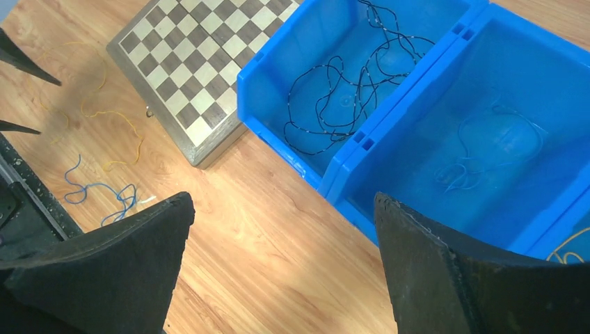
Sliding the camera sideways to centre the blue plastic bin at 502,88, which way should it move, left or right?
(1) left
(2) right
2
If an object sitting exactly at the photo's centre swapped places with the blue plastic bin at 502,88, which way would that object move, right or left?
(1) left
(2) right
2
